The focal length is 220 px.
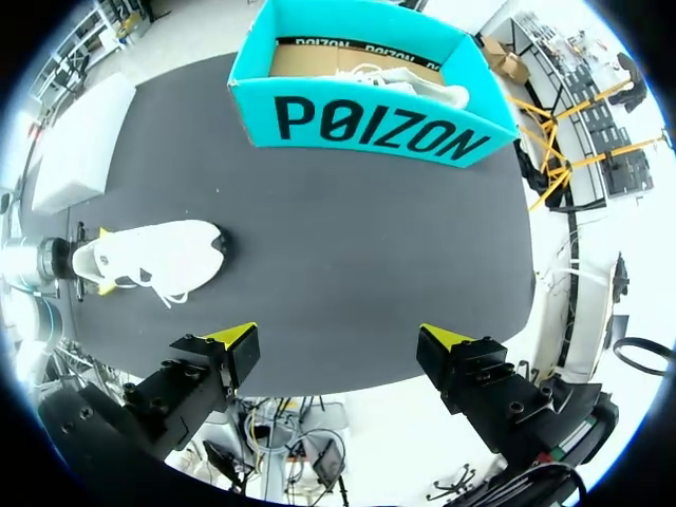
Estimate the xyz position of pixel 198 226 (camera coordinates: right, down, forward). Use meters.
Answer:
(-0.190, -0.030, 0.255)

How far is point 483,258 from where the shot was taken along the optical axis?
15.00 inches

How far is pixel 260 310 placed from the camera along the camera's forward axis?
0.313 m

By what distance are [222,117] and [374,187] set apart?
0.303 m

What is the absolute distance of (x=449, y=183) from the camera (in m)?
0.373

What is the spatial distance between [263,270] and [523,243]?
566 millimetres

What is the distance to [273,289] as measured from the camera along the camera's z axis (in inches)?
12.50

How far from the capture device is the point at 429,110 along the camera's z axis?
22.0 cm

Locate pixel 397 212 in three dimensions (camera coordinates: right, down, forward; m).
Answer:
(0.093, -0.059, 0.353)

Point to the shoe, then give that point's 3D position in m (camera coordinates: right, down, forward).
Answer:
(160, 259), at (-0.244, 0.013, 0.230)

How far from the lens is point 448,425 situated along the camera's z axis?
3.937ft

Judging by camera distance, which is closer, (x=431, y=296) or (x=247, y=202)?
(x=247, y=202)

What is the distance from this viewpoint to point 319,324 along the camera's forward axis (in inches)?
12.87

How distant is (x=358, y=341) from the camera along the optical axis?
336 mm

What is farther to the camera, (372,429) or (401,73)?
(372,429)

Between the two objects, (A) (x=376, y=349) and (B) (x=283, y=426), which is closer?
(A) (x=376, y=349)

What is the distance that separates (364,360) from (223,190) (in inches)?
14.07

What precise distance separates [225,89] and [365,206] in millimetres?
364
